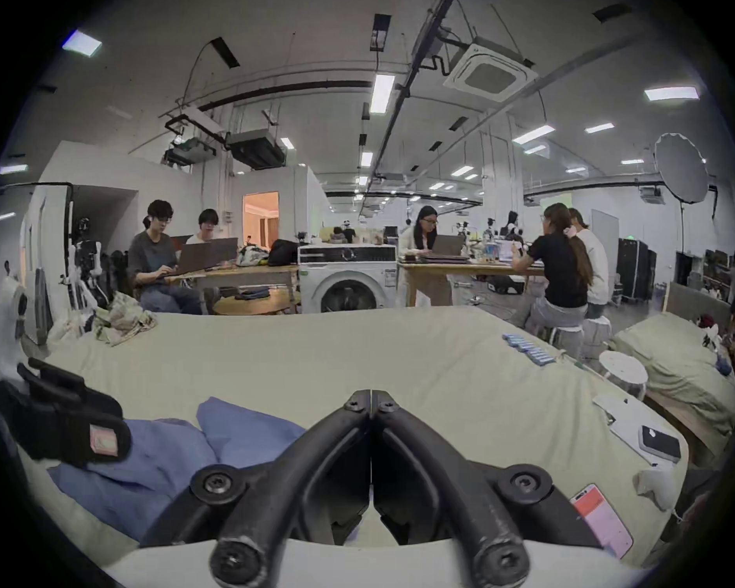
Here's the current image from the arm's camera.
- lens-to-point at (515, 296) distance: 3.43 metres
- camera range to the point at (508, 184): 5.03 metres
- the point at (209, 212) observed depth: 1.68 metres
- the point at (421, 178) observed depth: 7.52 metres
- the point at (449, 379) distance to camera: 0.45 metres
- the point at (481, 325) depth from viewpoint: 0.76 metres
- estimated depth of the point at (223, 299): 1.72 metres
